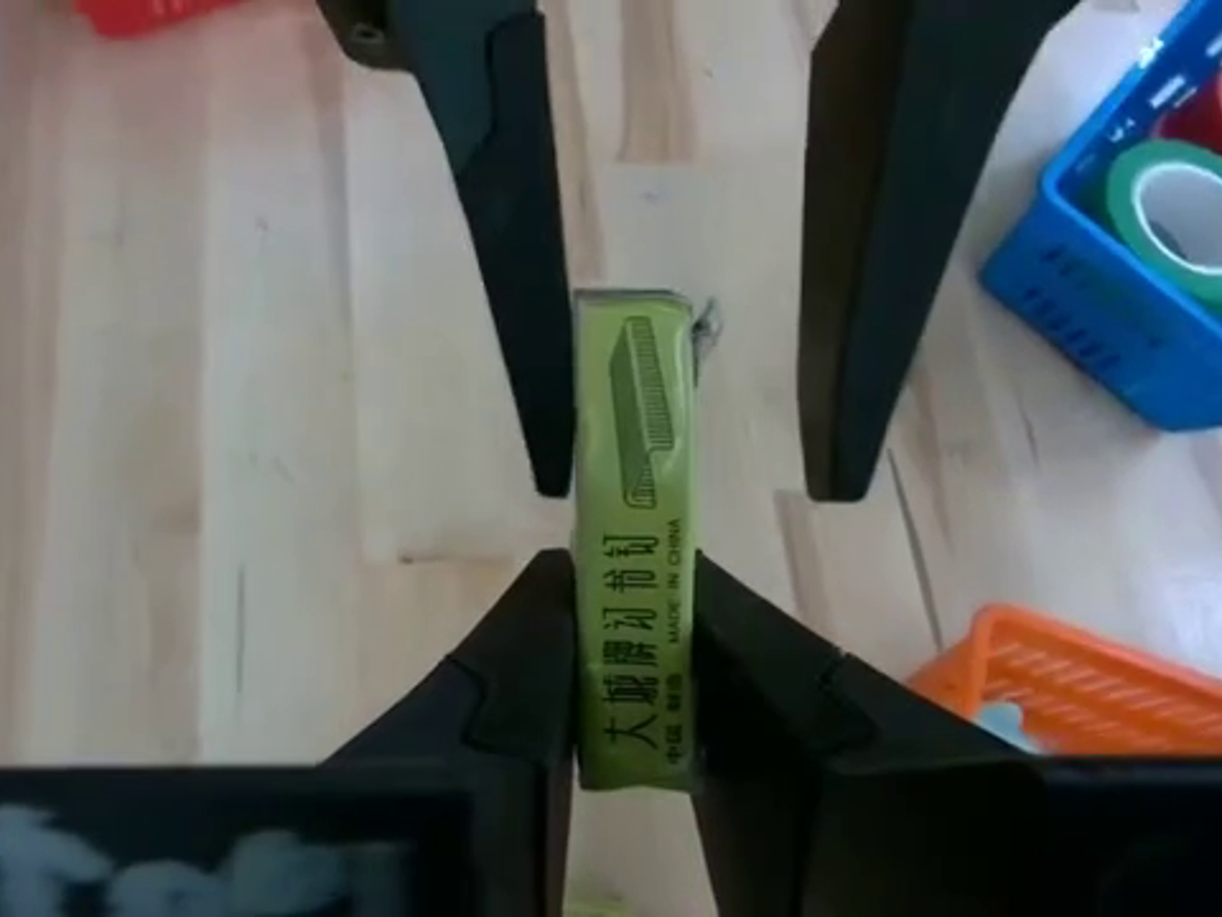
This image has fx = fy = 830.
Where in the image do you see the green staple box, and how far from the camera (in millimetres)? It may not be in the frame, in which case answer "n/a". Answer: (635, 485), 83 mm
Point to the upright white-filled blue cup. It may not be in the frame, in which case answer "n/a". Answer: n/a
